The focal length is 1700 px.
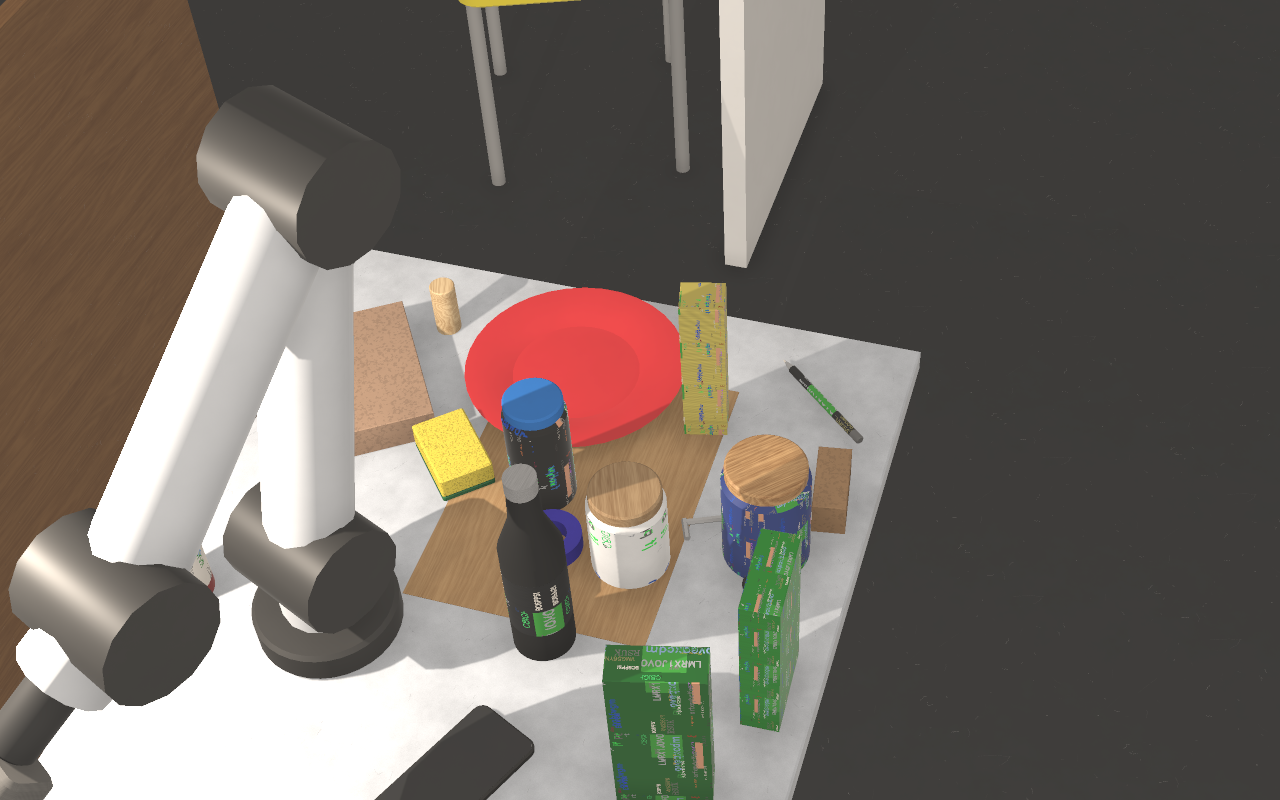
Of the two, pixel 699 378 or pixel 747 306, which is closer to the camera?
pixel 699 378

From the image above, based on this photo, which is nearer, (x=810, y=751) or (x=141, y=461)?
(x=141, y=461)

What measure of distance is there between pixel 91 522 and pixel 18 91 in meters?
0.504

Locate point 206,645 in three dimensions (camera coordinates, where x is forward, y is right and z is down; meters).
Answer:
(1.314, -0.335, 0.190)

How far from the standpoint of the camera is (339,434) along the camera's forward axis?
1449mm

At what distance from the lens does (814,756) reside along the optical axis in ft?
8.342

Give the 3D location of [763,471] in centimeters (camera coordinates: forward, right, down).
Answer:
(156.9, 11.4, 6.6)

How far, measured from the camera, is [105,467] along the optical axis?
1.852 m

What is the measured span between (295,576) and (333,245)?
34.4 centimetres

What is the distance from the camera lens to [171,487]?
1269mm

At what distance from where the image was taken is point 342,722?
1.561 meters

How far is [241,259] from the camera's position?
1281mm

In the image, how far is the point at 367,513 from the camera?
173.0 cm

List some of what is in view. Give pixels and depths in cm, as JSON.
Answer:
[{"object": "box", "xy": [831, 490], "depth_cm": 166.7}]

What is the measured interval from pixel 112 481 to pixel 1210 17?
311.5 cm

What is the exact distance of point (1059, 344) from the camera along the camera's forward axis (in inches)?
122.00

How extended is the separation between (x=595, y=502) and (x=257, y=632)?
34.1cm

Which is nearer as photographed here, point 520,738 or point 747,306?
point 520,738
